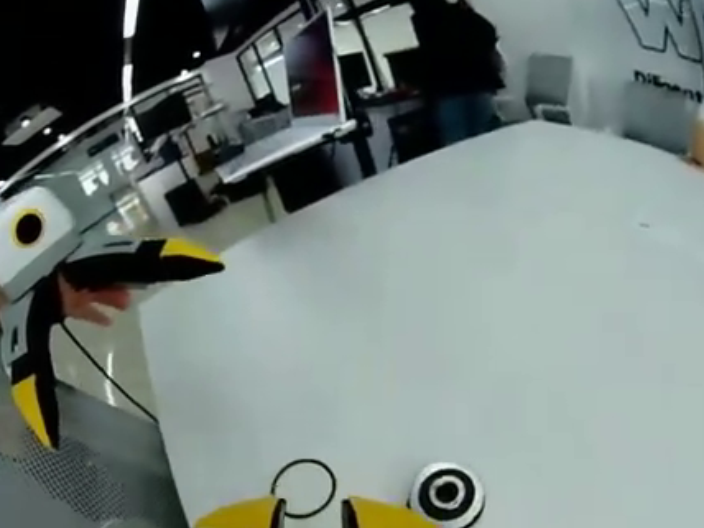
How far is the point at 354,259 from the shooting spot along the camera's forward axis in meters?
0.418

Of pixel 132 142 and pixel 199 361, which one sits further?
pixel 132 142

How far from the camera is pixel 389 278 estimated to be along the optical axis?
36.6 centimetres

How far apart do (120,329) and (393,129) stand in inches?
92.00

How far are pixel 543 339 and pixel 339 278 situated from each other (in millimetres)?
223

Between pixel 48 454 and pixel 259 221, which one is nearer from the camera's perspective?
pixel 48 454

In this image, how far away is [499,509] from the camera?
0.148 meters

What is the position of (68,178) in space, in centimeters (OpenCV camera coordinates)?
(-388.7, -143.8, 362.7)

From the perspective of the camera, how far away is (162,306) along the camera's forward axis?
17.55 inches

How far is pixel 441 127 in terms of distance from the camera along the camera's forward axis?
190.1 centimetres

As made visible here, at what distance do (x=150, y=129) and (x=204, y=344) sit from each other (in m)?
3.270

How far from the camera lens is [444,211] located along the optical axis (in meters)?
0.478

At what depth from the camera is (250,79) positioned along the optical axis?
4.532 meters

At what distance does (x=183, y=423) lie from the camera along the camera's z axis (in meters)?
0.251

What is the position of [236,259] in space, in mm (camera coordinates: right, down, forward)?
(-175, -11, 510)

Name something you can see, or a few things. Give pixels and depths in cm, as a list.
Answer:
- white table (525,285): 30.7 cm

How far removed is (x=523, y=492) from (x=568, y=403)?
7.3cm
